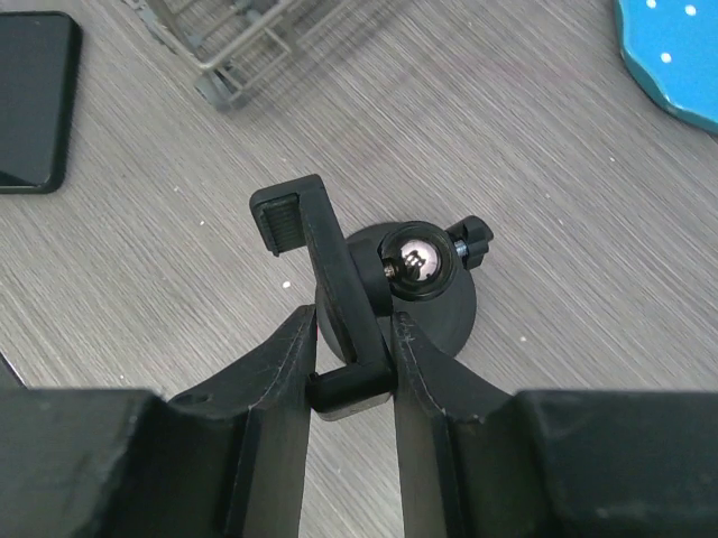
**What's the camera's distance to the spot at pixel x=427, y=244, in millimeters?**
141 millimeters

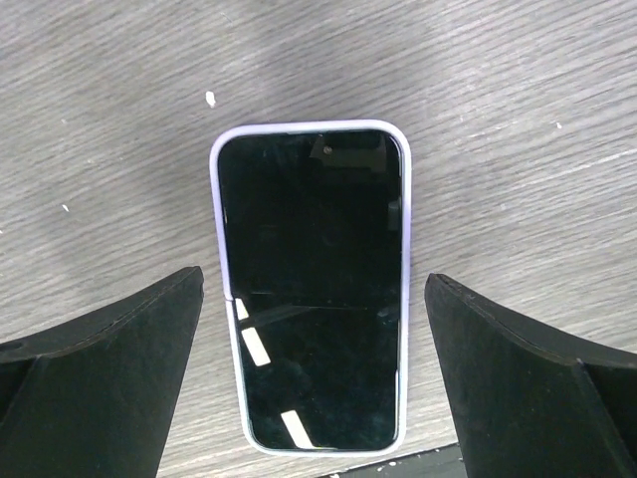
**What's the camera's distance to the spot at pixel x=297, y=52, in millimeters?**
144 millimeters

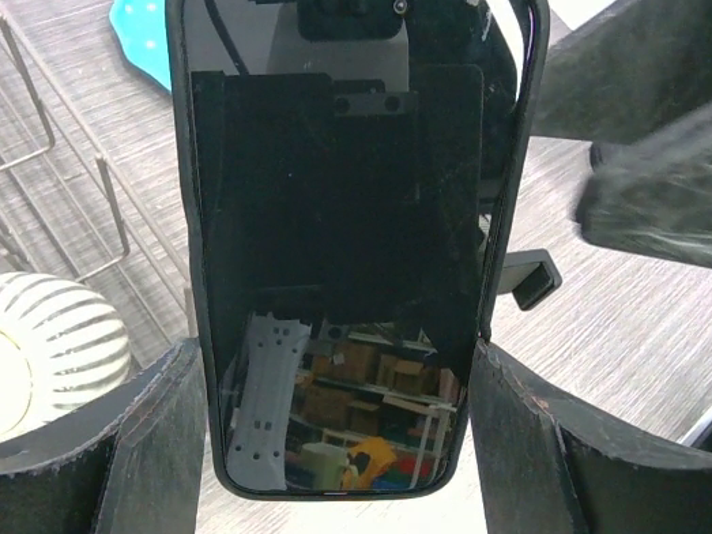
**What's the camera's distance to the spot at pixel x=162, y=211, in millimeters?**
457 millimeters

